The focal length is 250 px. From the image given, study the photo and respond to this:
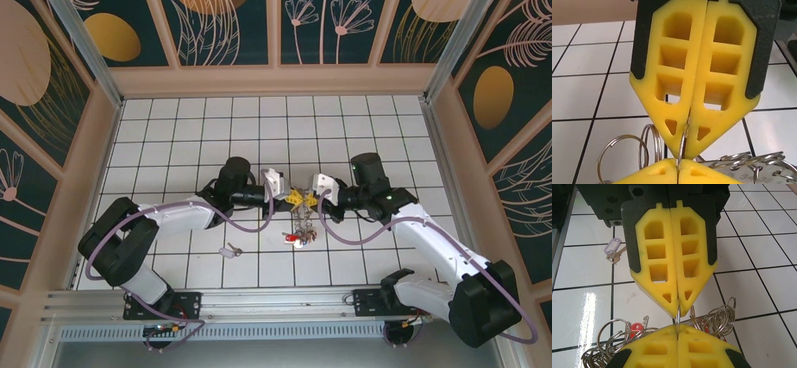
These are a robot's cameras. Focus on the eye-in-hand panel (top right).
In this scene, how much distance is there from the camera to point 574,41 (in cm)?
50.2

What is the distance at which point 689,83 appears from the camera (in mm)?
94

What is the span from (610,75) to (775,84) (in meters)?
0.261

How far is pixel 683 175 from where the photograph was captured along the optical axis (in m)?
0.079

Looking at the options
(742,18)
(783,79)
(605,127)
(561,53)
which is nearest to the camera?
(742,18)

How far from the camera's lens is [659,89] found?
10.0 centimetres

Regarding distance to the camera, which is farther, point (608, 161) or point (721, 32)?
point (608, 161)

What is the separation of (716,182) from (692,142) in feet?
0.079

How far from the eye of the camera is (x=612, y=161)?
0.950 feet

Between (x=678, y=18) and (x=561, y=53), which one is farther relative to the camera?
(x=561, y=53)

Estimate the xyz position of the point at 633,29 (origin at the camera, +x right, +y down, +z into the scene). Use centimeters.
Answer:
(-8.8, -13.2, 52.4)

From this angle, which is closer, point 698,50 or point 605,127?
point 698,50

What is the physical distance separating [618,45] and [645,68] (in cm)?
40.6

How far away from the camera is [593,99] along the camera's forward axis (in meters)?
0.370

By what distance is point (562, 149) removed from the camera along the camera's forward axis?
0.307m

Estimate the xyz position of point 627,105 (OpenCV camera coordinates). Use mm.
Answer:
(-67, 19, 357)

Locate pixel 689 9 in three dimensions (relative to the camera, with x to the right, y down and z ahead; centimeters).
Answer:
(0.5, -3.0, 9.1)

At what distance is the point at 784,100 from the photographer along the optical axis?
1.129ft

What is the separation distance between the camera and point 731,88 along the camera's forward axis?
0.311ft

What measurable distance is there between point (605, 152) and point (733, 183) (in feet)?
0.821

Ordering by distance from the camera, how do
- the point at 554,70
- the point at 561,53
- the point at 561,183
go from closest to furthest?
the point at 561,183
the point at 554,70
the point at 561,53

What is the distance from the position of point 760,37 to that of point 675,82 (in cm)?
3.6

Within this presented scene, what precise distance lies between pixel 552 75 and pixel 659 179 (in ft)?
1.326
